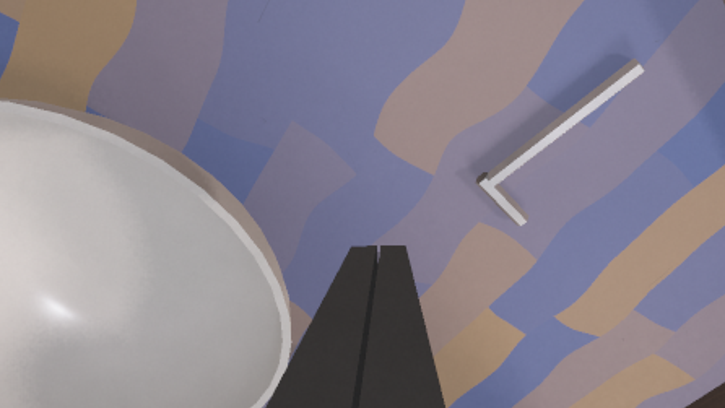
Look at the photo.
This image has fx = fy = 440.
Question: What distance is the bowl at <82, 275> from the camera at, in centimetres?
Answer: 20.6 cm

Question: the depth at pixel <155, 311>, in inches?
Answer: 8.4 in

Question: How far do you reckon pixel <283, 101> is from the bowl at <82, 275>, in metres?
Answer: 0.122 m

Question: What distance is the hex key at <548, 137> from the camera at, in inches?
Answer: 5.8 in

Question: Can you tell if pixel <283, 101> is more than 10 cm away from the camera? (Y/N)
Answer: Y

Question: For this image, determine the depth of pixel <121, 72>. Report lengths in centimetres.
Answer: 16.3 cm

